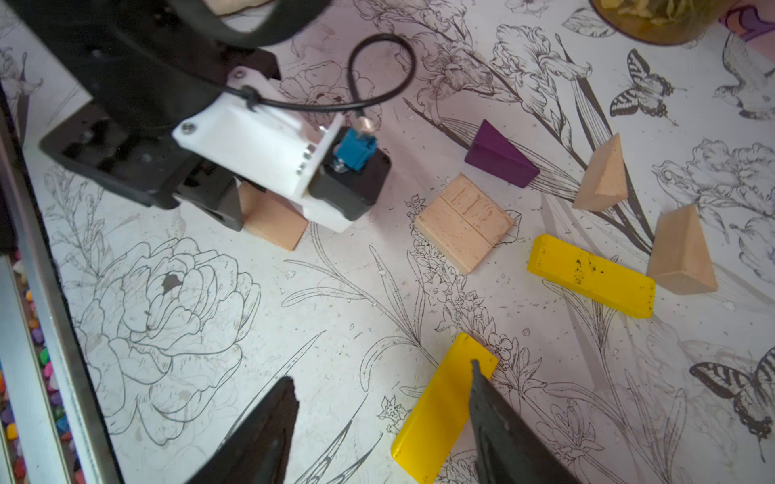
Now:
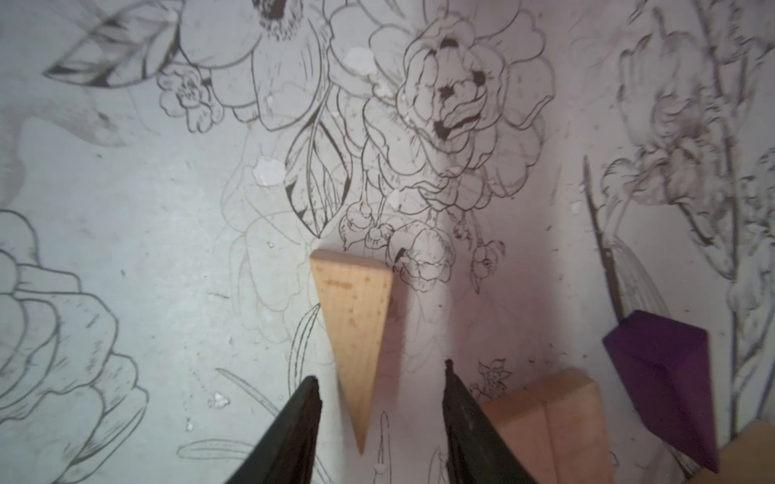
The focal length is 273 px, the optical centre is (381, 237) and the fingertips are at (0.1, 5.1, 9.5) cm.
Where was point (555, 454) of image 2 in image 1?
[459, 213]
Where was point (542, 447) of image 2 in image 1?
[451, 213]
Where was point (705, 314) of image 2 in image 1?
[516, 122]
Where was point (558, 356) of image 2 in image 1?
[445, 180]
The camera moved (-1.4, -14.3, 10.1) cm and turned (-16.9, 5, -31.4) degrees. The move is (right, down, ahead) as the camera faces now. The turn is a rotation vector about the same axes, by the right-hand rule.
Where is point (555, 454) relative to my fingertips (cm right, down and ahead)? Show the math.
In image 1: (459, 213)
Lens distortion: small
Corrected for the turn = (459, 213) rotated by (16.9, -5, 31.4) degrees = (461, 173)
Shift in y = 173 − 454 = -281 px
Pixels from centre = 173 − 237 = -64 px
Depth = (focal length × move down − pixels from centre × move ahead) / shift = (273 × (-14.3) − (-64) × 10.1) / (-281) = (-3903.9 − (-646.4)) / (-281) = -3257.5 / (-281) = 11.6 cm
Right of the camera ≈ 7.4 cm
Down from the camera ≈ 8.6 cm
Offset = (right, down, depth) − fingertips = (7.4, 8.6, 11.6) − (0.1, 5.1, 9.5) = (7.3, 3.5, 2.1) cm
Would the fingertips close on that exact spot? no
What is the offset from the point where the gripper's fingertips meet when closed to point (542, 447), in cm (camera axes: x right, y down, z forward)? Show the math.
In image 1: (451, 213)
Lens distortion: small
Corrected for the turn = (451, 213) rotated by (16.9, -5, 31.4) degrees = (454, 169)
Shift in y = 169 − 447 = -278 px
Pixels from centre = 169 − 237 = -68 px
Depth = (focal length × move down − pixels from centre × move ahead) / shift = (273 × (-14.3) − (-68) × 10.1) / (-278) = (-3903.9 − (-686.8)) / (-278) = -3217.1 / (-278) = 11.6 cm
Right of the camera ≈ 6.9 cm
Down from the camera ≈ 8.4 cm
Offset = (right, down, depth) − fingertips = (6.9, 8.4, 11.6) − (0.1, 5.1, 9.5) = (6.8, 3.3, 2.1) cm
Would the fingertips close on that exact spot? no
